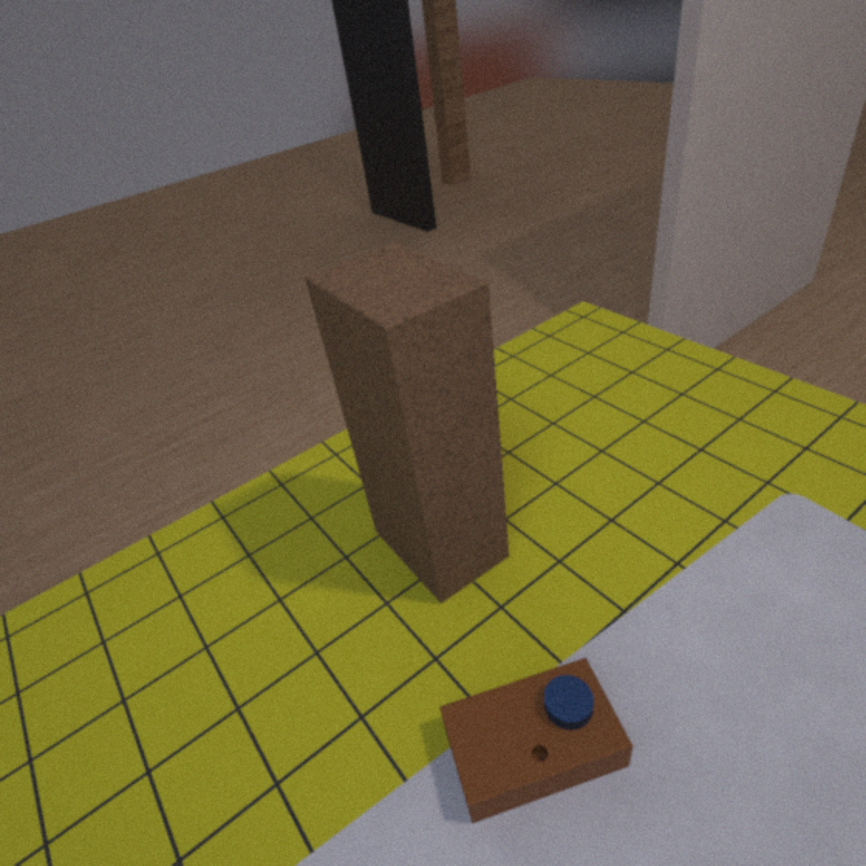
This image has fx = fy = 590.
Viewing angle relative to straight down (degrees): 52
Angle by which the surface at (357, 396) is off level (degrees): 90
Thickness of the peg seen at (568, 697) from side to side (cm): 2
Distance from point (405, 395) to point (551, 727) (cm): 15
